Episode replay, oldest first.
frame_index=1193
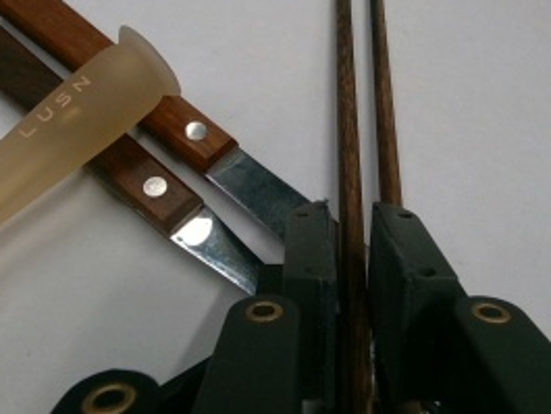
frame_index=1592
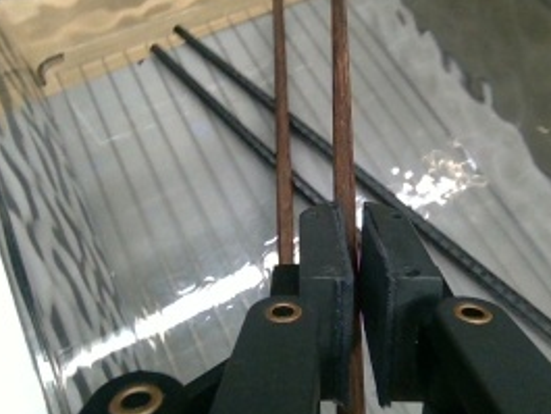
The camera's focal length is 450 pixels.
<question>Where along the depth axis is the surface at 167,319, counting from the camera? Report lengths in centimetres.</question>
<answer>Approximately 16.1 cm</answer>
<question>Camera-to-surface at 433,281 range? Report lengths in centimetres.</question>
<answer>Approximately 7.3 cm</answer>
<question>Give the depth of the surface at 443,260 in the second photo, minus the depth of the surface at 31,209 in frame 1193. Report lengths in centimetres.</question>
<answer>4.4 cm</answer>
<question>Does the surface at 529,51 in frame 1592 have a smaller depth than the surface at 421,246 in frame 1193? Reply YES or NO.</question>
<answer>NO</answer>
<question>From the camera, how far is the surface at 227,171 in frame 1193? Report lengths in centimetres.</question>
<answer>Approximately 12.3 cm</answer>
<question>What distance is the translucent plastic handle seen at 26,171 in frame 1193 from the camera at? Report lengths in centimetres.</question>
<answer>Approximately 10.5 cm</answer>
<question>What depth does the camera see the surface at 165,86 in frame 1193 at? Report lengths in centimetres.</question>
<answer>Approximately 11.7 cm</answer>
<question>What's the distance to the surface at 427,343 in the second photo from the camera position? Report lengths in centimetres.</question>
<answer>Approximately 7.1 cm</answer>
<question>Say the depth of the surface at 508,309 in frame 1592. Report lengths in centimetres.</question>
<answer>Approximately 15.8 cm</answer>
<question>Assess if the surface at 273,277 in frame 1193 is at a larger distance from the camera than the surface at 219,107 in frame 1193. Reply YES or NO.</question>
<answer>NO</answer>
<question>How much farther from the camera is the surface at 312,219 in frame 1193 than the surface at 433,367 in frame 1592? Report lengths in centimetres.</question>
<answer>2.3 cm</answer>
